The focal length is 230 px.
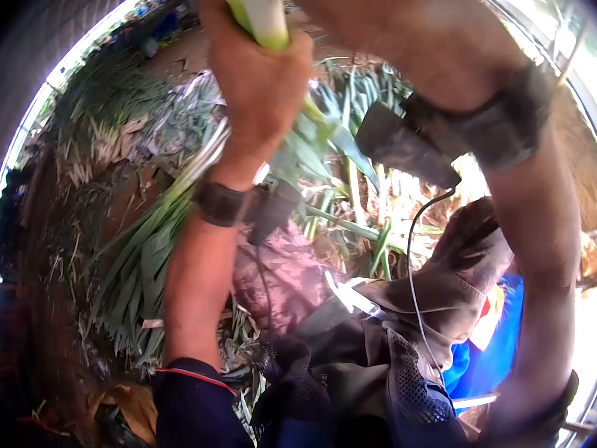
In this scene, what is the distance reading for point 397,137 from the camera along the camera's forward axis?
3.69 inches

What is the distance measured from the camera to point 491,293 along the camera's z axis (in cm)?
56.6

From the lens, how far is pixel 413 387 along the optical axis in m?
0.22

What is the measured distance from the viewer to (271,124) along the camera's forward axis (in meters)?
0.16

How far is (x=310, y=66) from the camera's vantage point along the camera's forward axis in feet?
0.44

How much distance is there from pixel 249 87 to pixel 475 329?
0.88 metres

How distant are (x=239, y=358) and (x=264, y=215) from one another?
790 mm

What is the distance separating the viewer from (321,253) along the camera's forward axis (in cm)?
77.9

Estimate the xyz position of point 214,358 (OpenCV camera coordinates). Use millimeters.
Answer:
(-102, 160, 227)

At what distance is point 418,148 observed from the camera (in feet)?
0.32

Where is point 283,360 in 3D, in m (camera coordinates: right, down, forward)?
(-0.032, 0.264, 0.389)

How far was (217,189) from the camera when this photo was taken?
0.588 ft

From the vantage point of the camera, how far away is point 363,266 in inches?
30.47

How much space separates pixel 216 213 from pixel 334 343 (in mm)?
356

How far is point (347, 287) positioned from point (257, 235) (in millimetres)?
281

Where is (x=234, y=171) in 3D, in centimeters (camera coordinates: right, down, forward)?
(-5.1, -4.2, 17.4)

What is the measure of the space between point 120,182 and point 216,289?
1.58 metres
